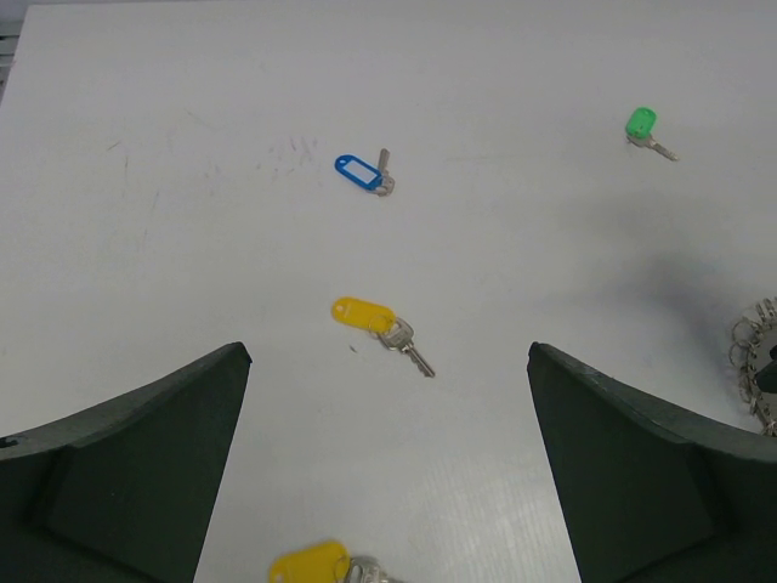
Input: Which of the yellow key at pixel (x=322, y=564) or the blue tag at pixel (x=355, y=169) leaves more empty space between itself and the top of the image?
1. the yellow key
2. the blue tag
Output: 1. the yellow key
Input: If the two were slid sideways, each keeping its distance from the camera, until they overlapped in the picture, which of the yellow key at pixel (x=322, y=564) or the blue tag at pixel (x=355, y=169) would be on top?
1. the yellow key
2. the blue tag
Output: 1. the yellow key
Input: If a pointer moved straight across the picture from right to left, would it pass the green key at pixel (x=640, y=124) before the blue tag at pixel (x=355, y=169)?
1. yes
2. no
Output: 1. yes
Input: Measuring horizontal pixel position from the image's left edge, is the yellow key at pixel (x=322, y=564) farther from that edge than the green key at pixel (x=640, y=124)?
1. no
2. yes
Output: 1. no
Input: Suppose the image is mirrored top-to-bottom; is the green key at pixel (x=640, y=124) then positioned higher in it than the yellow key at pixel (x=322, y=564)?
1. yes
2. no
Output: 2. no
